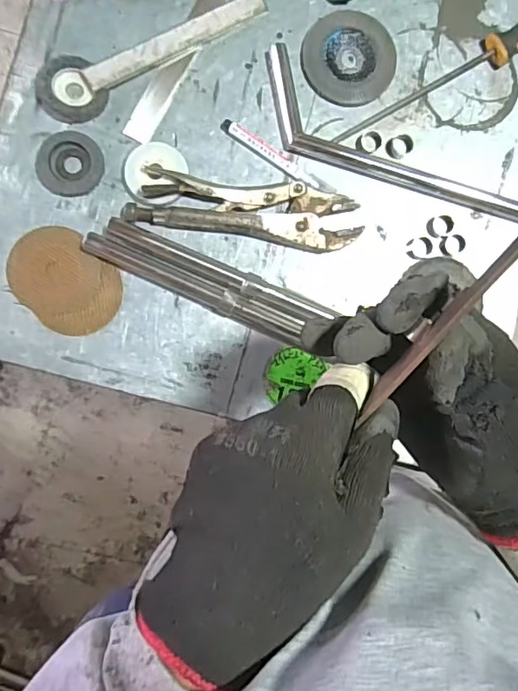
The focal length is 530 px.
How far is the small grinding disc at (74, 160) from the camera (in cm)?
50.7
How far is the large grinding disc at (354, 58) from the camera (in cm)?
54.2
